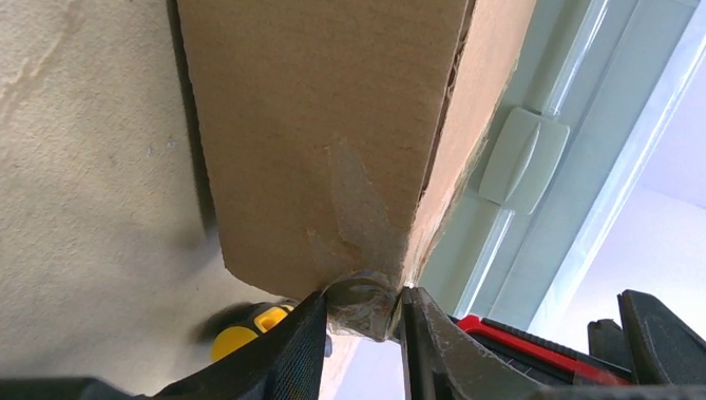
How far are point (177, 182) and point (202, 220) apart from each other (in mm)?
22

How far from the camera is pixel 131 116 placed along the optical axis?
10.8cm

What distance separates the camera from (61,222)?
0.330 feet

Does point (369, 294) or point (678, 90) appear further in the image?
point (678, 90)

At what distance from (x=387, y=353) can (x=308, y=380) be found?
703mm

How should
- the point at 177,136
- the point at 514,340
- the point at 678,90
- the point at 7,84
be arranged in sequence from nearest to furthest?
1. the point at 7,84
2. the point at 177,136
3. the point at 514,340
4. the point at 678,90

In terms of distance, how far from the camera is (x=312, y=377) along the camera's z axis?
12.2cm

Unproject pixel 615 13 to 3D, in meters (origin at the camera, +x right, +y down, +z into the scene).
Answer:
(0.226, -0.161, 0.375)

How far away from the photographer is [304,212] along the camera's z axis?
12.6 cm

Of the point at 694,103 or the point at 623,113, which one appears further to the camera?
the point at 694,103

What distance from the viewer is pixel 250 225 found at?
139mm

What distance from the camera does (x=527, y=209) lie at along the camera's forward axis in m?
0.412

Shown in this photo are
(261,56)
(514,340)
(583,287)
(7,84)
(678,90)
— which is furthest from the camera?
(583,287)

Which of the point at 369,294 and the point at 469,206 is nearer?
the point at 369,294

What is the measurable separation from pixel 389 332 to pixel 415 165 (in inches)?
2.65

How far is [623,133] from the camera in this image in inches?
15.52

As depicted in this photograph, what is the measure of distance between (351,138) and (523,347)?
0.094 metres

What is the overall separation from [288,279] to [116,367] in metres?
0.055

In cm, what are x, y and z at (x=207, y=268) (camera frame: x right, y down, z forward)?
(-5.2, 2.5, 16.6)

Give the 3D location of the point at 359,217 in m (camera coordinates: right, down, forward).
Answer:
(0.002, 0.005, 0.119)

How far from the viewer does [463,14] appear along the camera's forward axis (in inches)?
3.22

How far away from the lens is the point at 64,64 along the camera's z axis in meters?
0.088

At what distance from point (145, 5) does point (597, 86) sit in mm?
397
